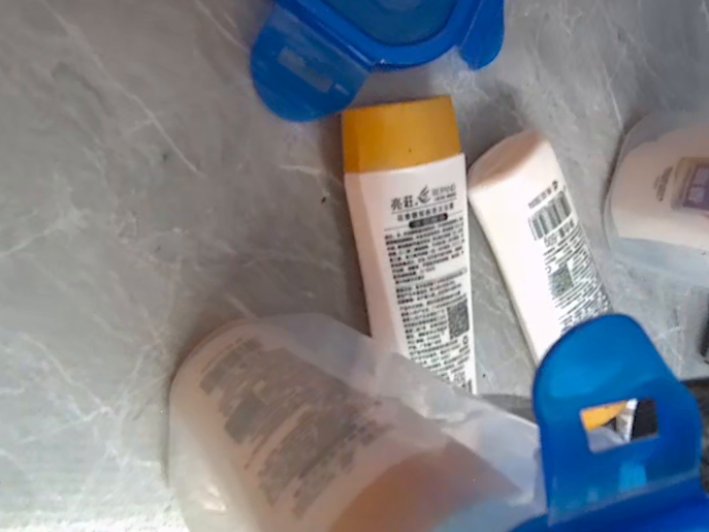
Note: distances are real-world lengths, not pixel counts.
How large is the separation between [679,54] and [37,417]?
0.930 ft

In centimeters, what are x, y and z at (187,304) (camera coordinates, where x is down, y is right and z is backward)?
(1.0, -4.9, -21.5)

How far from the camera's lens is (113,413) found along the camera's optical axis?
0.692ft

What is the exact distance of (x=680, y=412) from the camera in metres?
0.101

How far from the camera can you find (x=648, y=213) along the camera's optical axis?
10.58 inches

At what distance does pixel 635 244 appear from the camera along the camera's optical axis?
282 millimetres

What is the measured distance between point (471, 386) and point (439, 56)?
10.6 cm

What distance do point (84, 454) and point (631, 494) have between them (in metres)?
0.162

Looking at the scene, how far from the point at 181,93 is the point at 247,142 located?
2.3 cm

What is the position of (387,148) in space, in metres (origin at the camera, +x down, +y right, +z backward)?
(-0.034, 0.011, -0.211)

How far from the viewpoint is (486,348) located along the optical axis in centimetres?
27.4

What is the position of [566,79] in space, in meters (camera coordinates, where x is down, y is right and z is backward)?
(-0.071, 0.086, -0.270)

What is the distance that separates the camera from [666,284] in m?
0.322

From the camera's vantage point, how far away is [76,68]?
0.190 m

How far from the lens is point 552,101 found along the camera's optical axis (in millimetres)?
268

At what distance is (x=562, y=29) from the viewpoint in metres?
0.264
